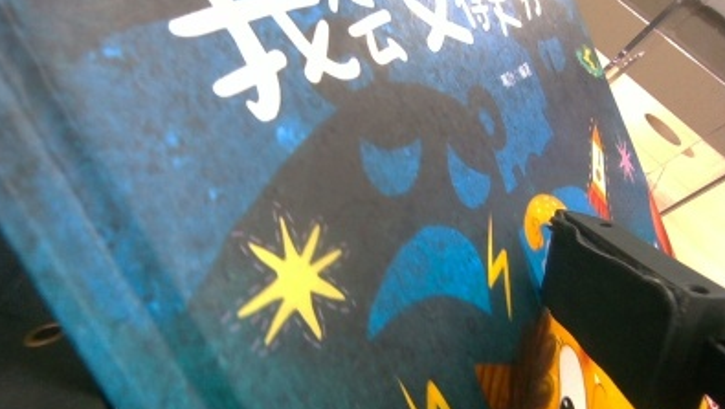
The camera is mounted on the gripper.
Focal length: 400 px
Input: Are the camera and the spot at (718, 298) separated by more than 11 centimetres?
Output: No
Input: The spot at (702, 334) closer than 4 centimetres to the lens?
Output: No
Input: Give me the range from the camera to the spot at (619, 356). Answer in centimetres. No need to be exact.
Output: 8 centimetres
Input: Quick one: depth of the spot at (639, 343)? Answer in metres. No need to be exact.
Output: 0.08 metres
